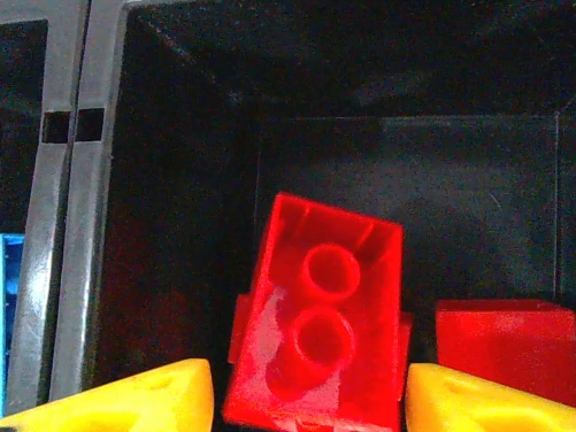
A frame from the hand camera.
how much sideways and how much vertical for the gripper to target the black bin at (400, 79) Right 24 mm / up 53 mm.
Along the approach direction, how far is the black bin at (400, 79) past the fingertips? About 57 mm.
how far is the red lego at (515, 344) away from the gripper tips About 51 mm.
